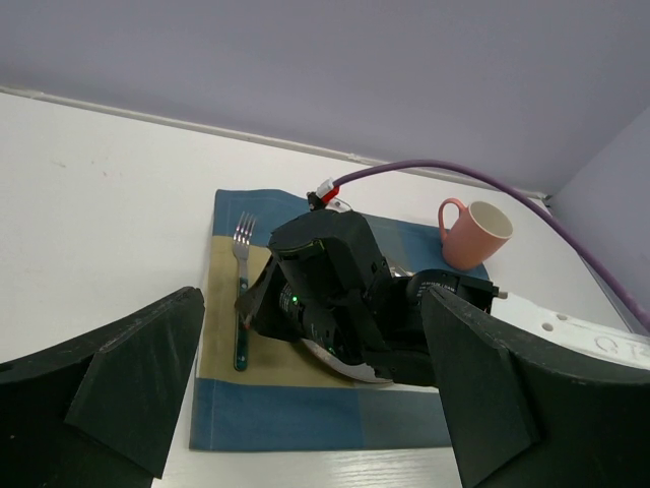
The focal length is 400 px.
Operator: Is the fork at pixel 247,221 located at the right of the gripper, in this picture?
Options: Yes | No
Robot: No
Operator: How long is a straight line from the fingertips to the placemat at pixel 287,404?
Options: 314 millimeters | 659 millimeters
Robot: 314 millimeters
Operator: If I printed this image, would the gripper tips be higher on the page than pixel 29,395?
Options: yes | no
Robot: yes
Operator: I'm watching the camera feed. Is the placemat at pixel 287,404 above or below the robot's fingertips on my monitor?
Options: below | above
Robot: below
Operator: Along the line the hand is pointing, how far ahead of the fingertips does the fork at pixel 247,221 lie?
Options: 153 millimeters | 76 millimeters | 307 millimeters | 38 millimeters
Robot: 307 millimeters
